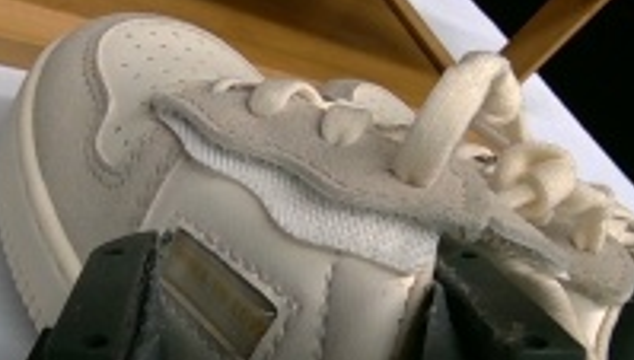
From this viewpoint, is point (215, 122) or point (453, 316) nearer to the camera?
point (453, 316)

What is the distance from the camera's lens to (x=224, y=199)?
0.100m

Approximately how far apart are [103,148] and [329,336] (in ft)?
0.185

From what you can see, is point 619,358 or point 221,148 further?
point 619,358

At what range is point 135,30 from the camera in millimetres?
151

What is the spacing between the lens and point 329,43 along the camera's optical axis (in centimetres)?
33.5

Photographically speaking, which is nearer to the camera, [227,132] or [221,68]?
[227,132]

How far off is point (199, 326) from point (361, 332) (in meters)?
0.023

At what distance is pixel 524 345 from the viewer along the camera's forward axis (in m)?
0.075

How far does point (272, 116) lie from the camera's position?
0.115 m

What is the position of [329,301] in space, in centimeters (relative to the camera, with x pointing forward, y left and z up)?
(9.0, -0.1, -1.6)

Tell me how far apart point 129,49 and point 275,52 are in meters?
0.152

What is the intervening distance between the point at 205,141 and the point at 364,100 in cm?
4.8

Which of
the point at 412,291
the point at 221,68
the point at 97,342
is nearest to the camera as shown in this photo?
the point at 97,342

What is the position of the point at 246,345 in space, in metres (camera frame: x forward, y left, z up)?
(0.090, 0.009, -0.022)

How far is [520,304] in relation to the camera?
85 millimetres

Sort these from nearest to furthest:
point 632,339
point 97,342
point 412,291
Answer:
1. point 97,342
2. point 412,291
3. point 632,339

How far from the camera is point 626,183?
1.654ft

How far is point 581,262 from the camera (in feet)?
0.409

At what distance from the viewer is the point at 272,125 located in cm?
11.2

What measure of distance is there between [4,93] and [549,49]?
273 millimetres

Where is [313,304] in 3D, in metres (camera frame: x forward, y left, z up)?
(0.090, 0.001, -0.016)

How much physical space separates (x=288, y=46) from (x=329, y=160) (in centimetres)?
21.0
